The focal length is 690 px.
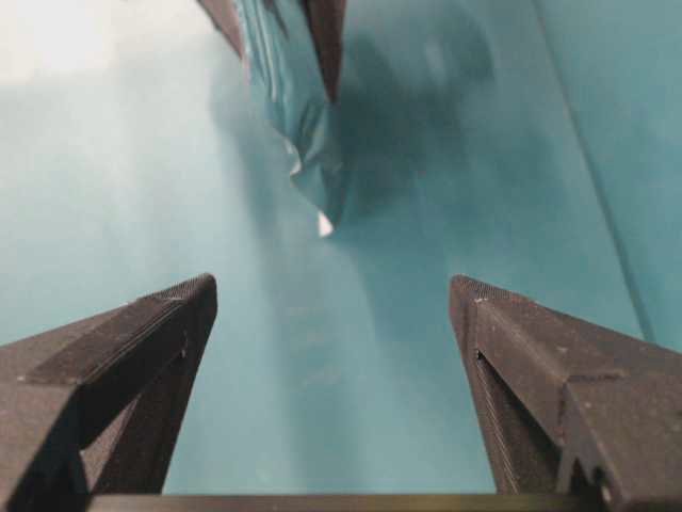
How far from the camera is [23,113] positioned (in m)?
0.407

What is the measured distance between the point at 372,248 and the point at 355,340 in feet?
0.165

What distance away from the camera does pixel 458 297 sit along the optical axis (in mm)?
143

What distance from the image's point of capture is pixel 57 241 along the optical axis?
15.29 inches

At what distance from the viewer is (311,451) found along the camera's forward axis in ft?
1.154

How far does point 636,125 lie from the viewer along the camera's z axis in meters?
0.371

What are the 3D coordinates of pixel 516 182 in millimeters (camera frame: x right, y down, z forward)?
(96, -44, 371)

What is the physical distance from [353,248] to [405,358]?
2.56 inches

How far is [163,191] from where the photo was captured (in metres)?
0.389

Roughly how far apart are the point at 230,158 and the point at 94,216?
0.083 meters

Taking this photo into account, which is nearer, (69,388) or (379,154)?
(69,388)

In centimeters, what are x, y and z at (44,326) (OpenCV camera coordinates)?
(-16.0, 3.3, 37.9)

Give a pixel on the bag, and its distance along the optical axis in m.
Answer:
(294, 117), 0.249 m

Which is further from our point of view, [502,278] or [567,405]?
[502,278]

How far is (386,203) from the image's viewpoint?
37.5 cm

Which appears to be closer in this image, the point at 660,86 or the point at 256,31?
the point at 256,31

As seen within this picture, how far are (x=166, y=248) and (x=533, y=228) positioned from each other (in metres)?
0.198

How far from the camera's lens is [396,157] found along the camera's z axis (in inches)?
14.97
